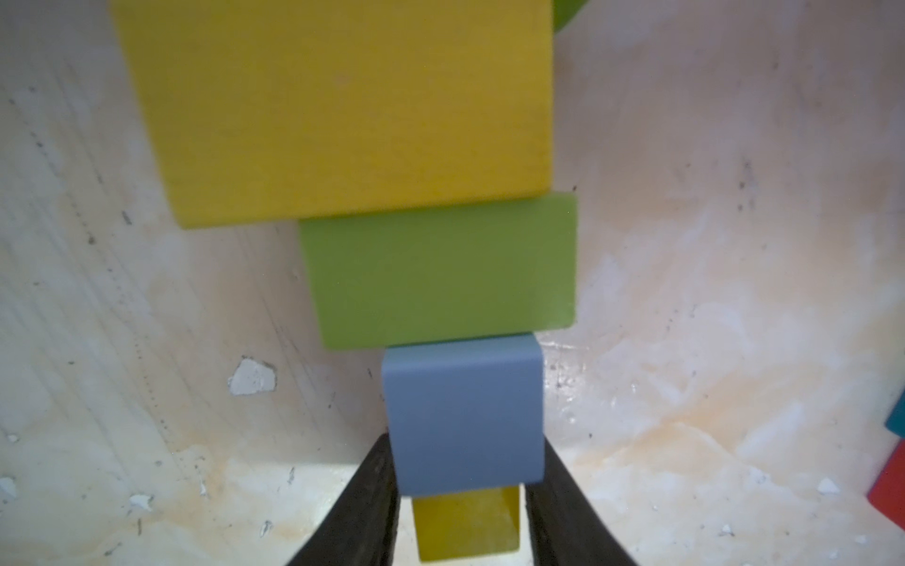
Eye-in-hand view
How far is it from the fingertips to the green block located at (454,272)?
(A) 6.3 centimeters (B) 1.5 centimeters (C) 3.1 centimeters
A
